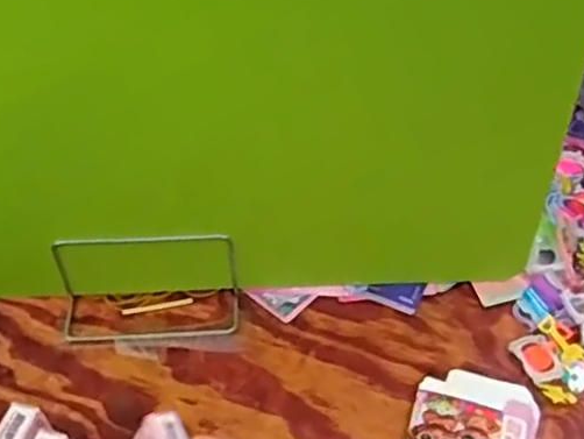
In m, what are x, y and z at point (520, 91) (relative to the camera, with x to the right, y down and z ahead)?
(0.172, -0.096, 0.562)

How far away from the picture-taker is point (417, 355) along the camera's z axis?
61.6 centimetres

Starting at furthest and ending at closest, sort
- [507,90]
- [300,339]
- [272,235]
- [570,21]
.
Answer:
[272,235]
[300,339]
[507,90]
[570,21]

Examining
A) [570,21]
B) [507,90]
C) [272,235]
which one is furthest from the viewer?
[272,235]

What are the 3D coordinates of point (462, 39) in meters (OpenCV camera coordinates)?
(0.131, -0.138, 0.575)

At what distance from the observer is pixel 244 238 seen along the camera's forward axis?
716 millimetres

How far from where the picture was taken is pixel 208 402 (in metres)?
0.591

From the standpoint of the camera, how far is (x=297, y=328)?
0.643m

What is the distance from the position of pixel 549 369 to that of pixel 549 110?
210 mm

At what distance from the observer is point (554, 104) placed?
1.798 feet

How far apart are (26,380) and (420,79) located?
1.333 feet

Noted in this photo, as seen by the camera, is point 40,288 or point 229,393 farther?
point 40,288

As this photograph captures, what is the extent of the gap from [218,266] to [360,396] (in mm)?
181

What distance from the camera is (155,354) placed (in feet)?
2.055

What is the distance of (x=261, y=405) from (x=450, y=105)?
0.939 feet

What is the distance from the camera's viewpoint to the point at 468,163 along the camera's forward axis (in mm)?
617

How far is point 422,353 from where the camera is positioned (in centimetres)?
61.6

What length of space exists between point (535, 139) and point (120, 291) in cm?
38.0

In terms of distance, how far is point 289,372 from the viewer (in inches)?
24.01

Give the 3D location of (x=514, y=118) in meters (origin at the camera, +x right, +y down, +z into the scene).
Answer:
(0.171, -0.078, 0.575)

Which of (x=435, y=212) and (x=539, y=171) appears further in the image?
(x=435, y=212)

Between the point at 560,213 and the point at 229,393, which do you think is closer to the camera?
the point at 229,393

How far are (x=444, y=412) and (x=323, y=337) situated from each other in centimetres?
12.9
